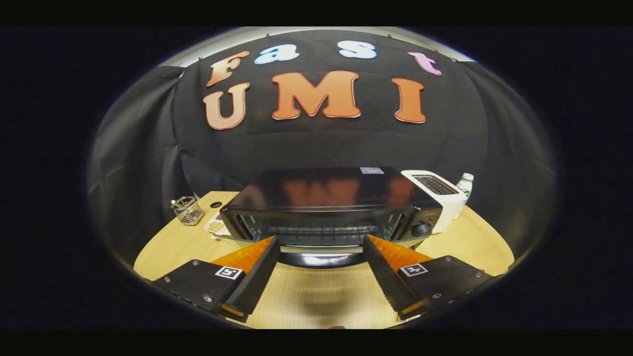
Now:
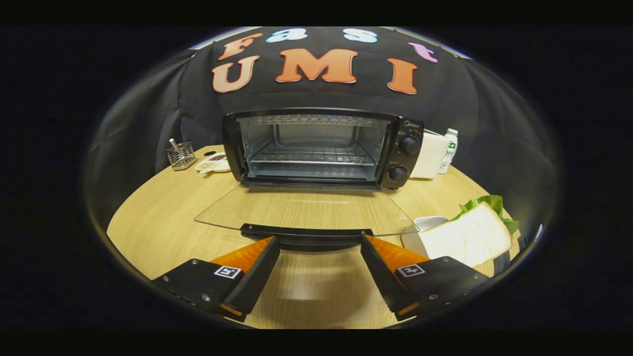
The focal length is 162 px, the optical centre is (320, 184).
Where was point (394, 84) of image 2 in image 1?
[402, 113]
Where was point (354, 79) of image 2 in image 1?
[358, 112]
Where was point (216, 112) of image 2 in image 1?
[216, 151]
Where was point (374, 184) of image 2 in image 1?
hidden
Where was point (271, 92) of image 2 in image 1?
[270, 132]
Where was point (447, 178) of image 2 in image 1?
[459, 222]
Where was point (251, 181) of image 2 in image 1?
hidden
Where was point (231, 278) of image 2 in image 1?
on the gripper
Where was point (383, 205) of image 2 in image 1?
hidden
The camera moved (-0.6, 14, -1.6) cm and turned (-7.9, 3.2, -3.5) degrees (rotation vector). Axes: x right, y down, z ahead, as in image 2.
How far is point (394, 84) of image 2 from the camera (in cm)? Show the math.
Same point in image 1: (402, 113)
Lens distortion: too large to triangulate
Depth ≈ 57.6 cm
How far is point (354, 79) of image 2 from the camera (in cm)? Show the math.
Same point in image 1: (358, 112)
Lens distortion: too large to triangulate
Depth ≈ 59.5 cm
